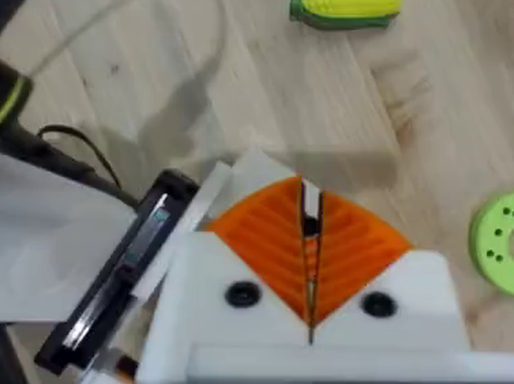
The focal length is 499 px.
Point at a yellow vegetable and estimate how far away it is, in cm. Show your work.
Location: (345, 4)
Edges: (289, 5), (401, 5)
Size in pixels = 401 - 289 = 112 px
True size: about 9.2 cm
Depth = focal length * true size / size in pixels = 499 * 9.2 / 112 = 41.0 cm
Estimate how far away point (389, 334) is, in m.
0.12
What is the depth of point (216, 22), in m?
0.42
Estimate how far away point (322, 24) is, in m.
0.41
